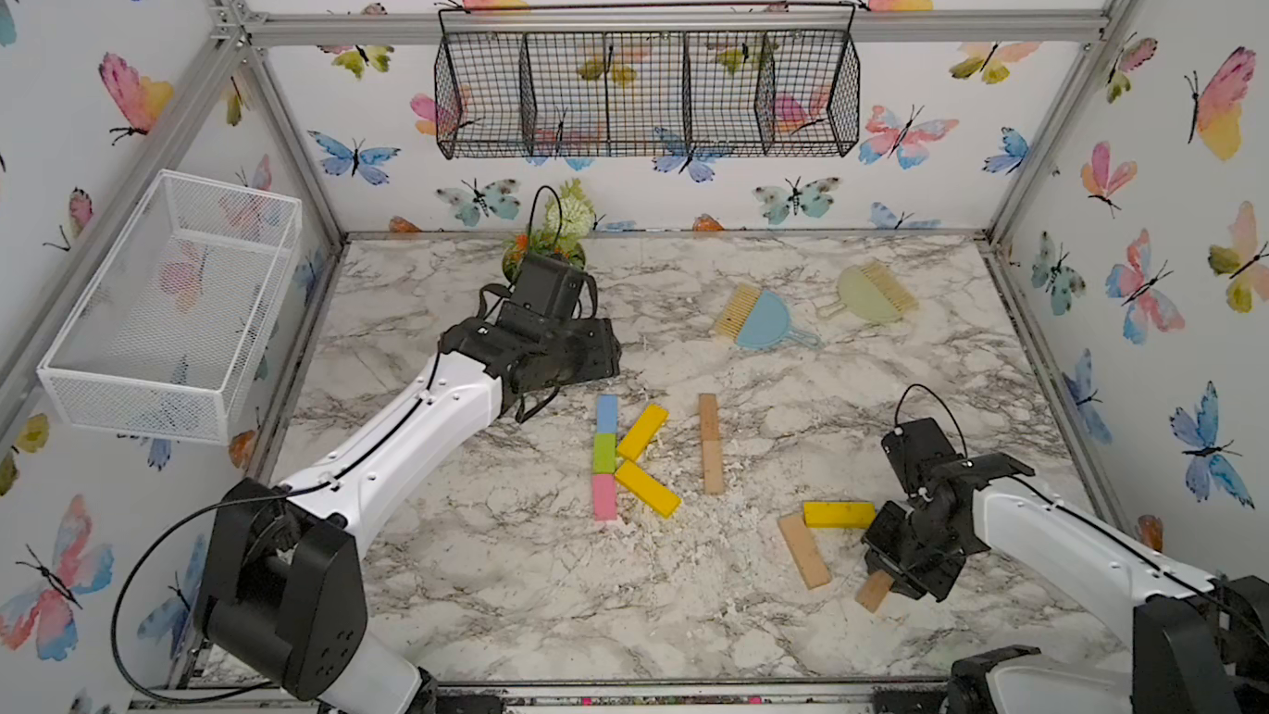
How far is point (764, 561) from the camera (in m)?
0.876
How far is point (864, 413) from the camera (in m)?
1.010
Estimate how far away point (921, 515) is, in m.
0.723
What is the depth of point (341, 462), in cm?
48.0
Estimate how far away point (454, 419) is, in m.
0.544
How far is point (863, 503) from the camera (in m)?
0.915
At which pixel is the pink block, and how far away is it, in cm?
(603, 489), 93.1 cm
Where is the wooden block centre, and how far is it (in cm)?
(810, 563), 86.7 cm
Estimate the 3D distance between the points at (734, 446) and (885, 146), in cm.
55.6
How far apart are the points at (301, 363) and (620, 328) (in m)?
0.518
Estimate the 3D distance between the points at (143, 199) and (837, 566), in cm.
88.8
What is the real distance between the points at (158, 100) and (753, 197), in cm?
86.9
